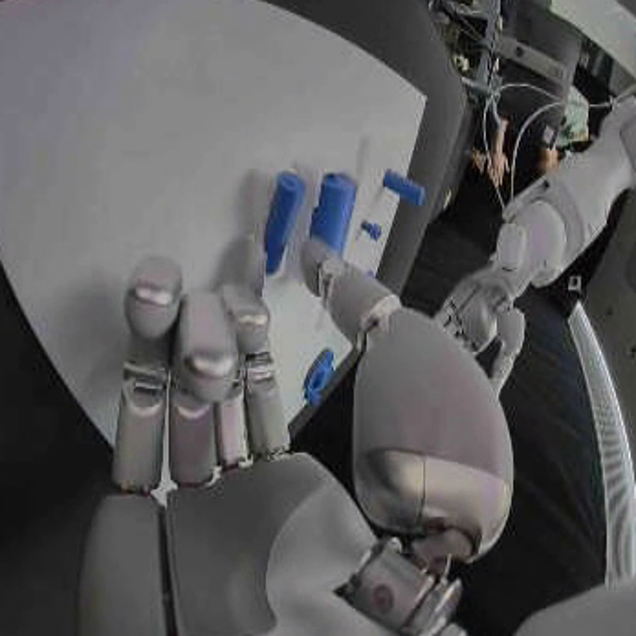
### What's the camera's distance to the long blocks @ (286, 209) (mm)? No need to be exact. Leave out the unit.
118

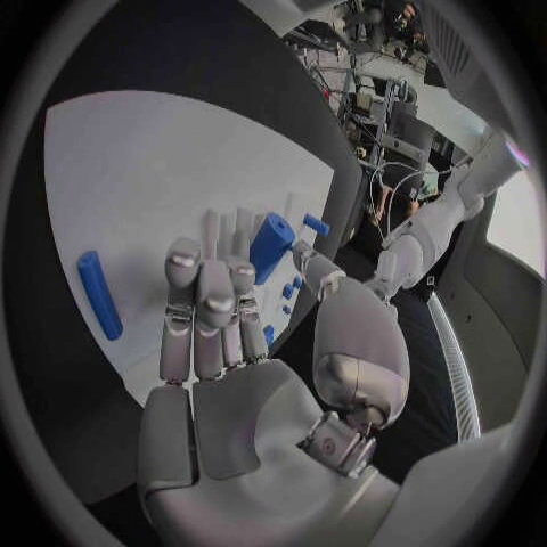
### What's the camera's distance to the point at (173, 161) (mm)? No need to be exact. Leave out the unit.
79

